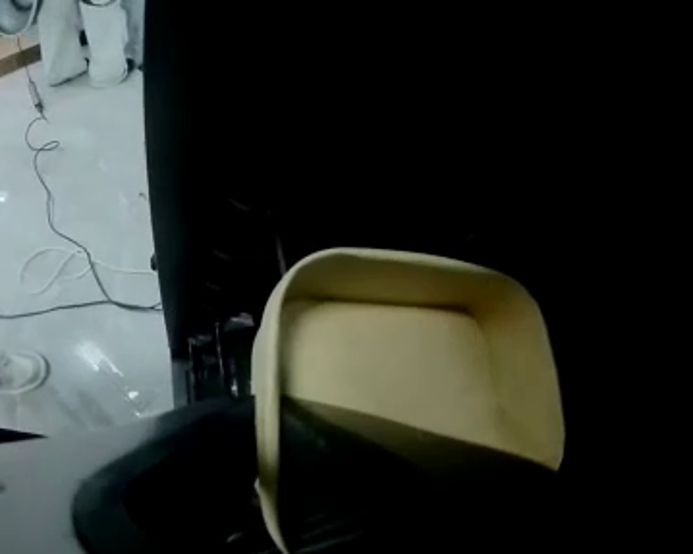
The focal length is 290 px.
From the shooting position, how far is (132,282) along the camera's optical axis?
0.635 metres

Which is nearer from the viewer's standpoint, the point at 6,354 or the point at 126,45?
the point at 6,354

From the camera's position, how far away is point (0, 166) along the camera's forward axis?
1.630ft

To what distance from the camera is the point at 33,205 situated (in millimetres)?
539

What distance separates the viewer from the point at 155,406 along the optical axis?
21.93 inches

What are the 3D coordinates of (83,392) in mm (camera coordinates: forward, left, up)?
(479, 589, -291)

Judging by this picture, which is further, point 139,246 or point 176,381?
point 139,246

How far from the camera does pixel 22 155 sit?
0.553 metres

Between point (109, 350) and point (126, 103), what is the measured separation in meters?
1.028

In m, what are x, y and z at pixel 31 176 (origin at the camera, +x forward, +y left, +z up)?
(0.557, 0.998, 0.326)

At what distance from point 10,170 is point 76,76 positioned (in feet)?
2.103

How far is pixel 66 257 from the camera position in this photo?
1.828 ft

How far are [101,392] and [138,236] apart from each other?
449 mm

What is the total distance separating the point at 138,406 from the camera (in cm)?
53.7

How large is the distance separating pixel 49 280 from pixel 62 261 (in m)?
0.067

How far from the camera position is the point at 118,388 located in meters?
0.528

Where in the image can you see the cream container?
(408, 367)

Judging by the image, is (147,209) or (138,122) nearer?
(147,209)
